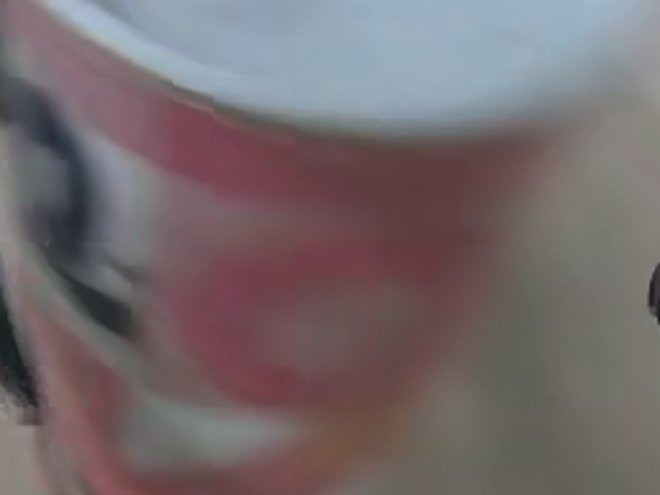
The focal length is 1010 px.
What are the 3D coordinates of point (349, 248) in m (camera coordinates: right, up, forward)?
(0.002, 0.000, 0.098)

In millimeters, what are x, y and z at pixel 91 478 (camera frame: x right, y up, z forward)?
(-35, -34, 146)

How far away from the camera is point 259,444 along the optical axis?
127mm

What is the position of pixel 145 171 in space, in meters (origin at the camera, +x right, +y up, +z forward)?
(-0.017, 0.007, 0.091)

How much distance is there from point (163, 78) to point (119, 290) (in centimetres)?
3.2

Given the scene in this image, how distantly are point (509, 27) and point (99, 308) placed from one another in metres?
0.053

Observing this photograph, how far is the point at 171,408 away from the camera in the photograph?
122 millimetres

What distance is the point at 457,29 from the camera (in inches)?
3.85

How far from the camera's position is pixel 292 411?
0.121m

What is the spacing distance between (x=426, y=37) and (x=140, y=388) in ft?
0.177

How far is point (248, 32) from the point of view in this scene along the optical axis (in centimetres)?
9.3

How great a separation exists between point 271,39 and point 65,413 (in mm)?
68

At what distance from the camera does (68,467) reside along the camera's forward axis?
151mm

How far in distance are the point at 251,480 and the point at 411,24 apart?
6.7 centimetres

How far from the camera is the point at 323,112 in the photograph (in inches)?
3.35

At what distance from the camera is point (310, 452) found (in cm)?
13.2

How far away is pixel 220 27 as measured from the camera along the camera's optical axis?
9.3cm
